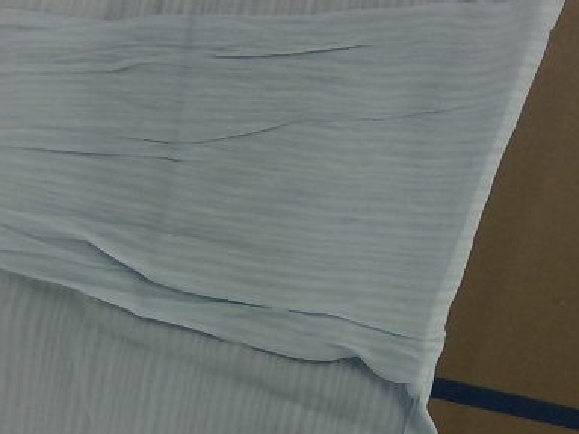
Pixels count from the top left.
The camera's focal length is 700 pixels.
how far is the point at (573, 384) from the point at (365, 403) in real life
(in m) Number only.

0.098

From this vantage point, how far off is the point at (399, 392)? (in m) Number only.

0.315

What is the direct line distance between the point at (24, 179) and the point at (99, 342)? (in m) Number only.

0.083

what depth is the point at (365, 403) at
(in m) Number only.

0.318

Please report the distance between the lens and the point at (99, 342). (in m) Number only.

0.328

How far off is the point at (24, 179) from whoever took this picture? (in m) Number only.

0.335

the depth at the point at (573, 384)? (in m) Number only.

0.316

